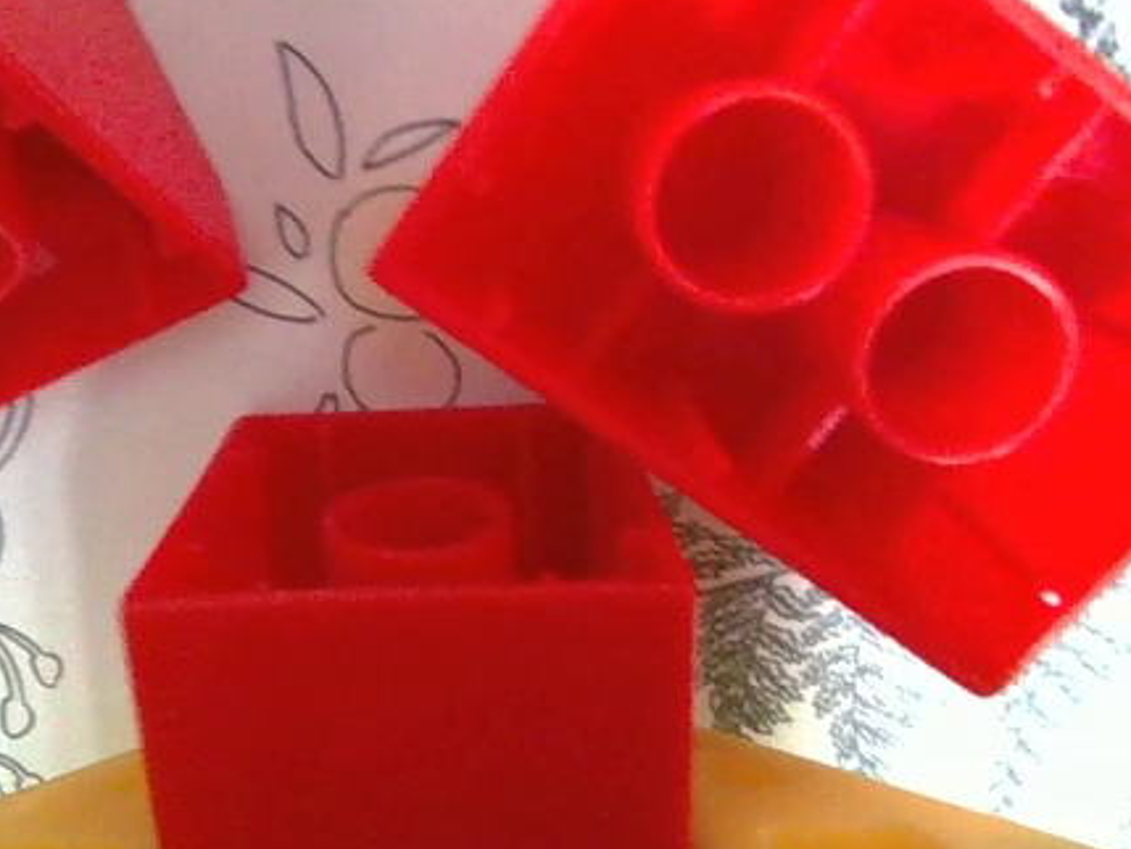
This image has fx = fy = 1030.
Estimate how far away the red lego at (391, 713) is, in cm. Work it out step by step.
Real size ≈ 3.0 cm
Edges: (141, 713), (692, 713)
Size in the image = 692 − 141 = 551 px
Distance = focal length × real size / size in the image = 1030 × 3.0 / 551 = 5.6 cm
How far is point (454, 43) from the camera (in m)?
0.076
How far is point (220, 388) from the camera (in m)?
0.085
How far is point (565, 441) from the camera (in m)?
0.078
